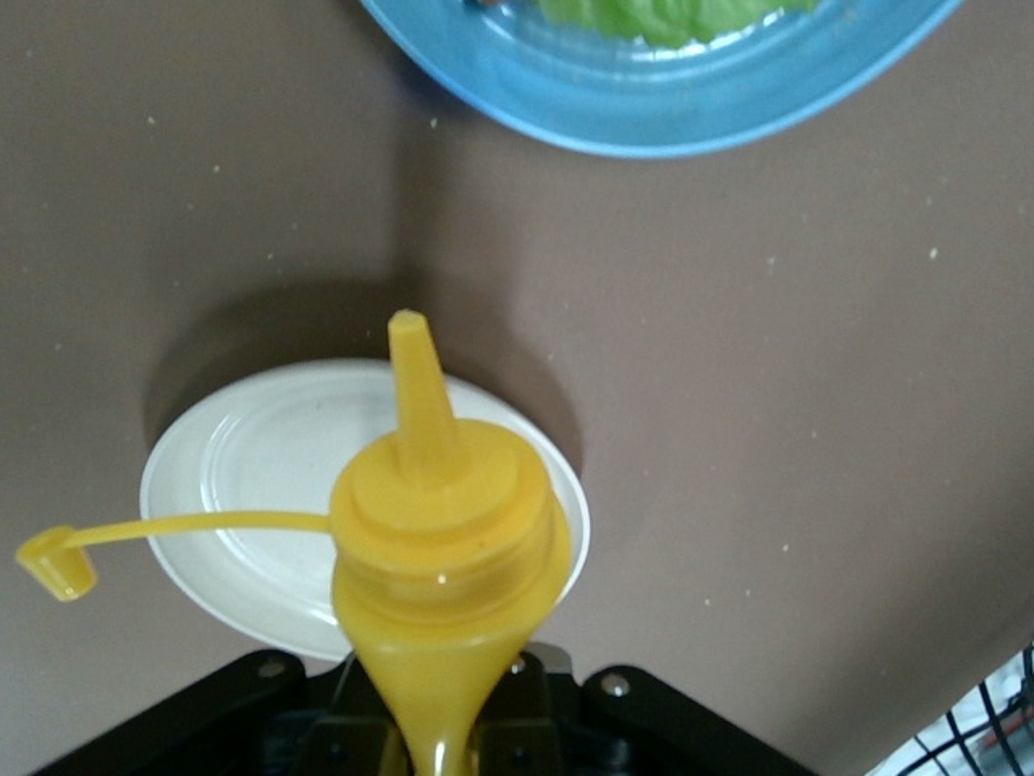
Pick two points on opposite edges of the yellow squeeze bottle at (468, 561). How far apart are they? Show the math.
True size ≈ 4.3 cm
Endpoints: (330, 515), (560, 592)
Size in pixels = sqrt((560 - 330)^2 + (592 - 515)^2) = 243 px
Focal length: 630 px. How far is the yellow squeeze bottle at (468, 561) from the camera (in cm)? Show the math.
Depth = focal length * true size / size in pixels = 630 * 4.3 / 243 = 11.1 cm
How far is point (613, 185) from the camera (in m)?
0.22
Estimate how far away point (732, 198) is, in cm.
22.6
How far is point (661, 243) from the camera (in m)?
0.23
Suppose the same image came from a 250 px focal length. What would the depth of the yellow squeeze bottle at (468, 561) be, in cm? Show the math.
Depth = focal length * true size / size in pixels = 250 * 4.3 / 243 = 4.4 cm
